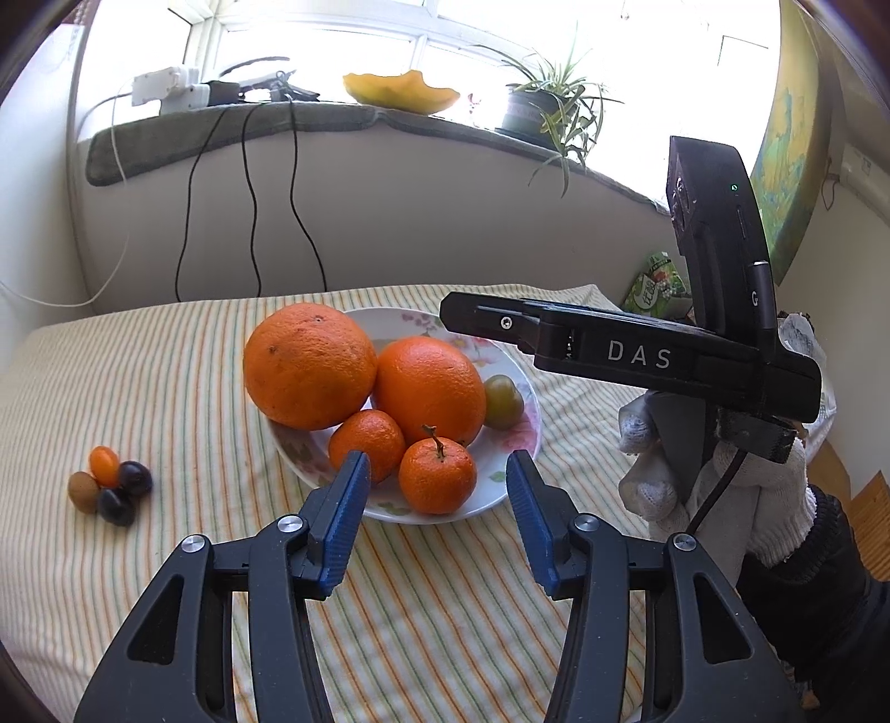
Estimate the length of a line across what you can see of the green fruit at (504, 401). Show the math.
True span ~ 3.5 cm
Edges: (504, 375), (504, 430)
Span in pixels = 430 - 375 = 55 px
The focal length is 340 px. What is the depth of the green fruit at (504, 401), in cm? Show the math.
Distance = focal length * true span / span in pixels = 340 * 3.5 / 55 = 21.6 cm
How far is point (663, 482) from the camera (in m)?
0.127
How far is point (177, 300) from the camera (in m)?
0.388
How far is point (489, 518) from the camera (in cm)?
18.9
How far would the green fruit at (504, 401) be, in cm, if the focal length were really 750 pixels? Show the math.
Distance = focal length * true span / span in pixels = 750 * 3.5 / 55 = 47.7 cm
